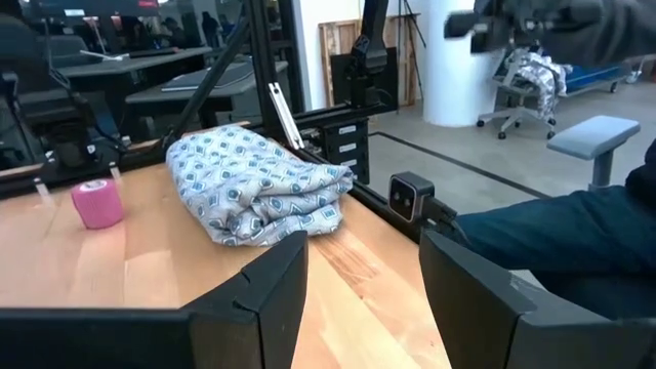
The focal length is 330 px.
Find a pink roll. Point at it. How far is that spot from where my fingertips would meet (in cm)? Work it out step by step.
Where the fingertips would meet: pixel (361, 245), depth ≈ 11.0 cm
Pink roll: pixel (96, 200), depth ≈ 41.4 cm
Ahead = object depth - fingertip depth = 41.4 - 11.0 = 30.4 cm
Right of the fingertips ≈ -30.5 cm
Down from the fingertips ≈ -0.3 cm
Distance = √(ahead² + right² + down²) = √(30.4² + (-30.5)² + (-0.3)²) = 43.1 cm
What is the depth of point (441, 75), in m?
3.065
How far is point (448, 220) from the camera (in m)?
0.334
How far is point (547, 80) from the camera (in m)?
2.590
